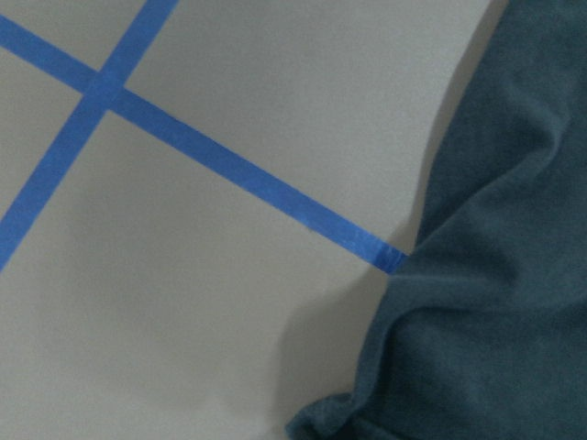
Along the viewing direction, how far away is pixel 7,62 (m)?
0.164
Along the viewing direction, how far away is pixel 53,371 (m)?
0.163
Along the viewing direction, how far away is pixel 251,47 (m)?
0.176
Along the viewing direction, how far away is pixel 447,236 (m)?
0.175
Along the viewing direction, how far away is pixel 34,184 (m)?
0.165
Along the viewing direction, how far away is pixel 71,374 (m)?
0.164
